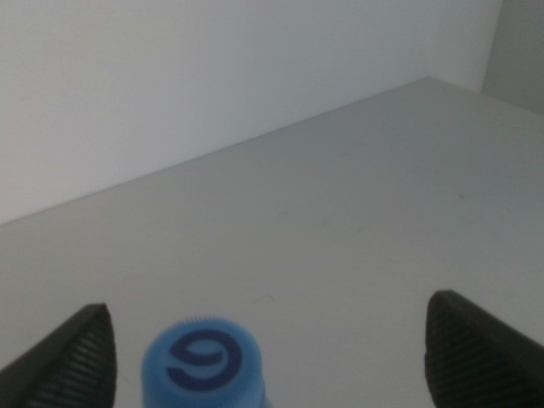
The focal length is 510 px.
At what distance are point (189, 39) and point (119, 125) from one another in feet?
0.337

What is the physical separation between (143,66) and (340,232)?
0.231 meters

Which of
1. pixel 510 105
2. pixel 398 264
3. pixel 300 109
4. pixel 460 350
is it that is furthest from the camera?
pixel 510 105

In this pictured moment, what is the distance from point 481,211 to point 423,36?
0.942 feet

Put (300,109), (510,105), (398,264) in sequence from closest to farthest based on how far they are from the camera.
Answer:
(398,264)
(300,109)
(510,105)

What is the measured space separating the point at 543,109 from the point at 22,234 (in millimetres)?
721

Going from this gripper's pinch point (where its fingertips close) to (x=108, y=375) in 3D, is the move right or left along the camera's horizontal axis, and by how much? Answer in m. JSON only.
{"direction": "left", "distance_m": 0.036}

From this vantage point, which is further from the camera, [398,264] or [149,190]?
[149,190]

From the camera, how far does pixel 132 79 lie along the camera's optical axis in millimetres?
457

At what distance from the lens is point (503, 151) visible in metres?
0.599

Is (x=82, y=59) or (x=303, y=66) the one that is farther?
(x=303, y=66)

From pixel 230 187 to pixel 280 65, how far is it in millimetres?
144

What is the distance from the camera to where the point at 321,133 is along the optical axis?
25.24 inches

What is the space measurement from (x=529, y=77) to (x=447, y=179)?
1.142 ft

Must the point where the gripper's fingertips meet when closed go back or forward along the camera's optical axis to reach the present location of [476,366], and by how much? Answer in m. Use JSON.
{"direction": "back", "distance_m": 0.023}

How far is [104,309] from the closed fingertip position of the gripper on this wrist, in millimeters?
39

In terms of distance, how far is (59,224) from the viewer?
1.519ft

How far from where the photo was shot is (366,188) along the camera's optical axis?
52.5 centimetres

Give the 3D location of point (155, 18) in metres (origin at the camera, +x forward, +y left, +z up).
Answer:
(0.444, 0.101, 0.161)

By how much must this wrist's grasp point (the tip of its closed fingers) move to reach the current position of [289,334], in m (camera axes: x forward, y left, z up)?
(0.233, -0.012, -0.059)

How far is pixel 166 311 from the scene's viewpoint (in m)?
0.371

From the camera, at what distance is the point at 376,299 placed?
386 mm

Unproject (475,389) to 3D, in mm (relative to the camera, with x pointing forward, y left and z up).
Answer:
(97, -38, -34)

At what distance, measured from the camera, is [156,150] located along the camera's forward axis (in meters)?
0.506

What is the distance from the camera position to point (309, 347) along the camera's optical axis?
0.344 meters

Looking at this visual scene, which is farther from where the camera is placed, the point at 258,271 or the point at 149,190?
the point at 149,190

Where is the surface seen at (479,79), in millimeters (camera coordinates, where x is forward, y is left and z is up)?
(797, -316, 189)
